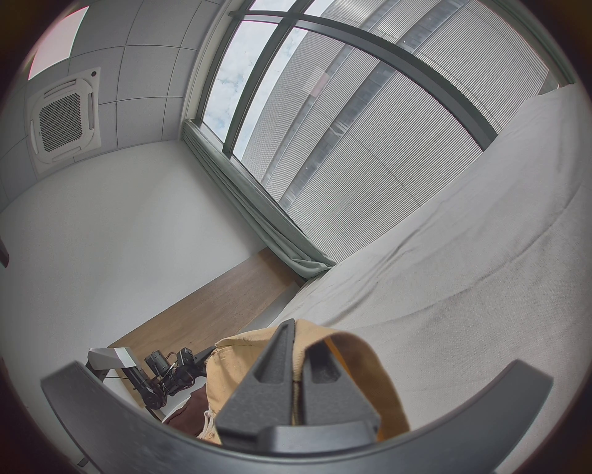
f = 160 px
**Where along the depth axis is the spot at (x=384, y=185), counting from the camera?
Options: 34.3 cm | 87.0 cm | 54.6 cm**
87.0 cm

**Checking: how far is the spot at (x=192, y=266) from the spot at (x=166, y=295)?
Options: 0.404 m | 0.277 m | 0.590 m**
0.277 m

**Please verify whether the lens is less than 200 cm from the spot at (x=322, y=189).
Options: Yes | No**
Yes

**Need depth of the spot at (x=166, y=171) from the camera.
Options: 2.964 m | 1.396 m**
1.396 m

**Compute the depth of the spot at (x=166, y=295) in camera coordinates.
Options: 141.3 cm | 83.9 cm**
83.9 cm

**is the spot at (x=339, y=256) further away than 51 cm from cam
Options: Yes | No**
Yes

